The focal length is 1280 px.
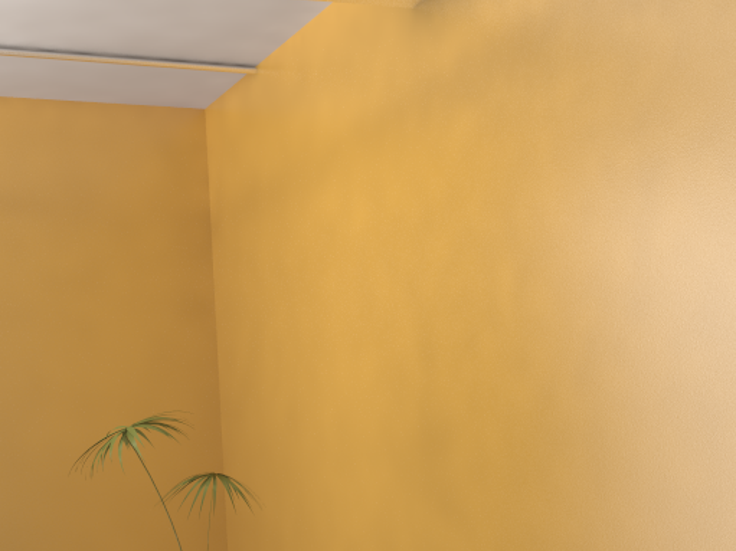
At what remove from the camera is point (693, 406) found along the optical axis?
201 inches

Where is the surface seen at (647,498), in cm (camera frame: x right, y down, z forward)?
(114, 91, 536)

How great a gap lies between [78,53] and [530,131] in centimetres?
379

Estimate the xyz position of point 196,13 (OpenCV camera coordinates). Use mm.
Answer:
(-1093, -1672, 8036)

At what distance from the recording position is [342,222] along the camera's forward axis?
7.91 metres

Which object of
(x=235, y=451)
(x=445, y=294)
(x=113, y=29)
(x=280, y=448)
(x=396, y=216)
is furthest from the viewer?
(x=235, y=451)

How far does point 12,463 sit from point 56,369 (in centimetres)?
74

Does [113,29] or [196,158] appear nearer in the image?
[113,29]

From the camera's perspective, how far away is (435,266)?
689 cm

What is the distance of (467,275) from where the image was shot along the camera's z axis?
6.61 meters

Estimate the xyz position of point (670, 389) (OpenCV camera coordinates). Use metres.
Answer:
(1.21, 0.45, 5.23)

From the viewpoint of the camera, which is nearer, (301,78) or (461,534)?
(461,534)

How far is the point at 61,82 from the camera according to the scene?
30.2 ft

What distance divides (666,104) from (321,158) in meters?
3.30

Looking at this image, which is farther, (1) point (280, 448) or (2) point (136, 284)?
(2) point (136, 284)

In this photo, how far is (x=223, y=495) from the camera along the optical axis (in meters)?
9.69

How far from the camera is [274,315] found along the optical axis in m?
8.85

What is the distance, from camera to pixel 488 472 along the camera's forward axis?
6426mm

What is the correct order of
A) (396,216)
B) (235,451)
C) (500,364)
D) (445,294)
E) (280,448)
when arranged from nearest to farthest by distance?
1. (500,364)
2. (445,294)
3. (396,216)
4. (280,448)
5. (235,451)

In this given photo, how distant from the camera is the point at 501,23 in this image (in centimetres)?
631

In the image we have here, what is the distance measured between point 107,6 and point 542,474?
3963mm

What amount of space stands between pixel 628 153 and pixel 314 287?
3.22m

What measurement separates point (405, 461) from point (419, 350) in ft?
2.12
